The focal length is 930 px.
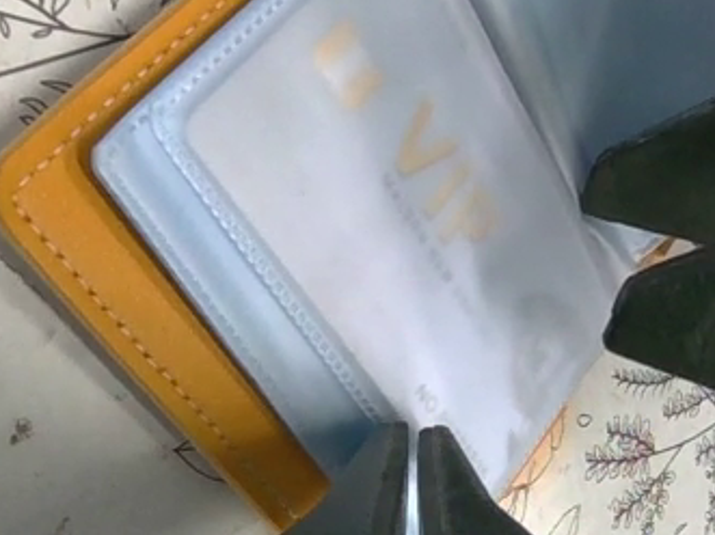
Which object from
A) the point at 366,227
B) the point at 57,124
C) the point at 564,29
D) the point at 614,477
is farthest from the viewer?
the point at 614,477

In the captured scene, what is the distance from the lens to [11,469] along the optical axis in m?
0.119

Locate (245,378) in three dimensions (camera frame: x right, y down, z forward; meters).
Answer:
(-0.016, 0.016, 0.132)

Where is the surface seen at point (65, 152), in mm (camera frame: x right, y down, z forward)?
(-35, -14, 116)

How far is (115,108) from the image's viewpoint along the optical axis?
11.9cm

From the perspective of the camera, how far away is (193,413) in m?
0.129

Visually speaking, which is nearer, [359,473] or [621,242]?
[359,473]

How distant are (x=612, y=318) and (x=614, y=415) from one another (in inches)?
2.70

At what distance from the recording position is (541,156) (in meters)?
0.167

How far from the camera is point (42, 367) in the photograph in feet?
0.397

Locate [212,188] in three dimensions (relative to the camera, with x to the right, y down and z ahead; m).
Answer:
(-0.019, -0.010, 0.124)

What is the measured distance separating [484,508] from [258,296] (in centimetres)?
4.5

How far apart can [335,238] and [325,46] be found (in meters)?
0.027

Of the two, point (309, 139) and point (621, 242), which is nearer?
point (309, 139)

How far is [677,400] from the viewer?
213mm

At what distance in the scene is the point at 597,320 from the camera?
7.15 inches

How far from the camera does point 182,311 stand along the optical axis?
0.126 m

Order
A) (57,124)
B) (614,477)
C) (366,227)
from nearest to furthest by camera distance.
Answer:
(57,124), (366,227), (614,477)

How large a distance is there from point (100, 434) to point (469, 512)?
0.053 m

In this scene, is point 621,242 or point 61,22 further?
point 621,242

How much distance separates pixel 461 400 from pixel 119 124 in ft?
0.241

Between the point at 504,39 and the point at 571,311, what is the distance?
0.052 meters

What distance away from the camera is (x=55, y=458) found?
0.401 feet
